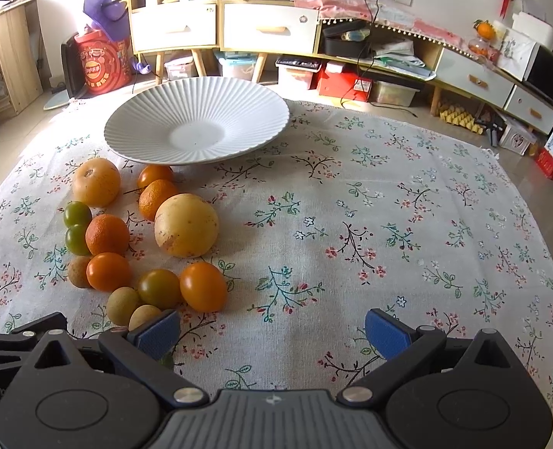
1. Please report the distance between the lens and the darker green-brown tomato @ (158, 289).
The camera is separated from the darker green-brown tomato @ (158, 289) by 177 mm.
2. which is deeper the wide white ribbed ceramic plate @ (198, 118) or the spot at pixel (445, 129)
Given the wide white ribbed ceramic plate @ (198, 118) and the spot at pixel (445, 129), the farther one from the lens is the spot at pixel (445, 129).
3. Which is farther out, the large pale yellow fruit @ (186, 225) or the spot at pixel (357, 59)?
From the camera's viewpoint, the farther of the large pale yellow fruit @ (186, 225) and the spot at pixel (357, 59) is the spot at pixel (357, 59).
4. From this vantage point, how far off is the large round orange-tan fruit @ (96, 182)?
From the viewpoint of this photo, the large round orange-tan fruit @ (96, 182) is 220 mm away.
5. What is the distance between the wide white ribbed ceramic plate @ (198, 118) and the darker green-brown tomato @ (158, 289), measured point to point?
The distance of the wide white ribbed ceramic plate @ (198, 118) from the darker green-brown tomato @ (158, 289) is about 242 mm.
6. From where this photo was taken, how far away is the spot at pixel (223, 12)?
Looking through the camera, the spot at pixel (223, 12) is about 862 mm away.
7. Estimate depth: the spot at pixel (357, 103).
The spot at pixel (357, 103) has a depth from the camera of 1130 mm.
